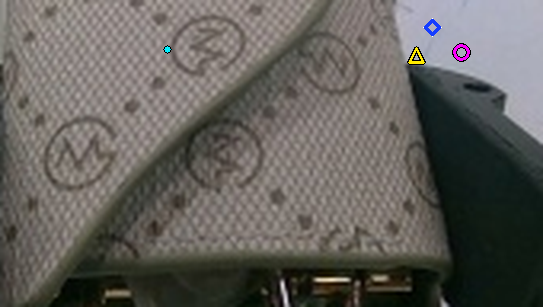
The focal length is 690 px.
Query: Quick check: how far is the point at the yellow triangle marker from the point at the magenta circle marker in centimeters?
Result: 1.4 cm
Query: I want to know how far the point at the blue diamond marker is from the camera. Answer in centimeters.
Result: 22.3 cm
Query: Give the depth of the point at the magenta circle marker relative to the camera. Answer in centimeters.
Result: 22.0 cm
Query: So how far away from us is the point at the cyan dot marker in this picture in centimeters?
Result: 7.4 cm
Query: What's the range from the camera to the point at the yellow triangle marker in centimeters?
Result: 21.8 cm
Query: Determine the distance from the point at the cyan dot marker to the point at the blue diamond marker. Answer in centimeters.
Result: 16.2 cm
